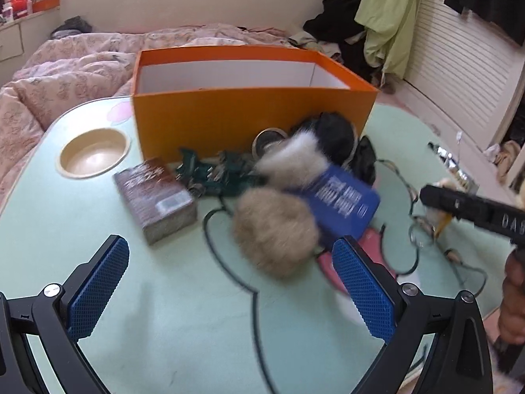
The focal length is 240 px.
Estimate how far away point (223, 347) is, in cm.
10.3
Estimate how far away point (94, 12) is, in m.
1.032
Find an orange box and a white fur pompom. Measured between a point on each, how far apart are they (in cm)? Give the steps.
Orange box: pixel (207, 100), depth ≈ 17.3 cm
White fur pompom: pixel (293, 164), depth ≈ 15.1 cm
Offset in the image plane ≈ 7.4 cm
Depth offset = 17.3 - 15.1 = 2.2 cm
Straight-line distance = sqrt(offset in the image plane^2 + depth offset^2) = sqrt(7.4^2 + 2.2^2) = 7.7 cm
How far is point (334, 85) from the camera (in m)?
0.281
